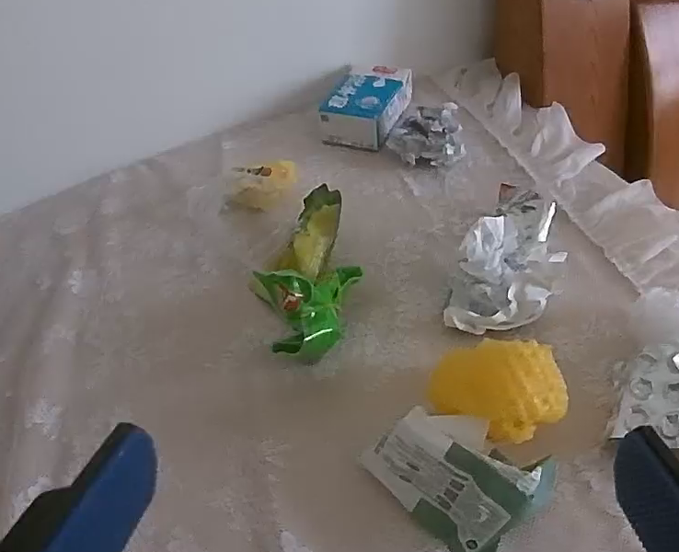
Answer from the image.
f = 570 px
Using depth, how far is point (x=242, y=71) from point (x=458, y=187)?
I get 0.257 m.
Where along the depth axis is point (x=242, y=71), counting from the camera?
Point (x=242, y=71) sits about 0.562 m away.
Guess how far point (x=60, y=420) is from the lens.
0.371 m or so.
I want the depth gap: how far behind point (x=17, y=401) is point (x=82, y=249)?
Just about 0.110 m.
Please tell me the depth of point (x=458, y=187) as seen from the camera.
Close to 0.495 m.
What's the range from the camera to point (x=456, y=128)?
0.505 m from the camera.
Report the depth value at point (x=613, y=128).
It's 0.612 m away.
